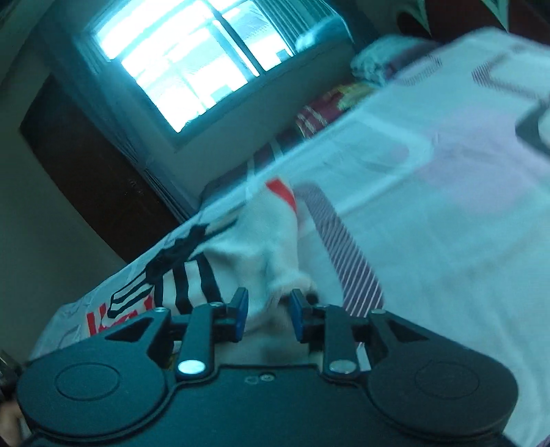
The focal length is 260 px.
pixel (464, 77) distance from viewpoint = 272 millimetres
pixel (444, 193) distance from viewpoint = 180 millimetres
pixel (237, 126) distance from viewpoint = 1757 millimetres
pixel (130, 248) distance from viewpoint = 2233 millimetres
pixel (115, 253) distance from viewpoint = 2263 millimetres
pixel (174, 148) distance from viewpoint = 1807 millimetres
